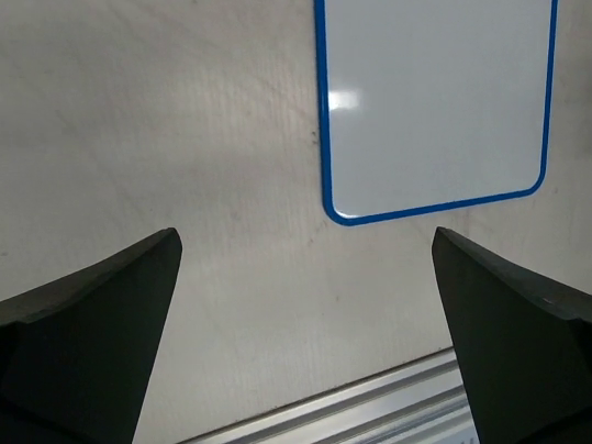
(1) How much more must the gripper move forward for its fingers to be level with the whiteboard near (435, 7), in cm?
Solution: Approximately 20.8 cm.
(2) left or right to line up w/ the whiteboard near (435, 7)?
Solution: I'd say right.
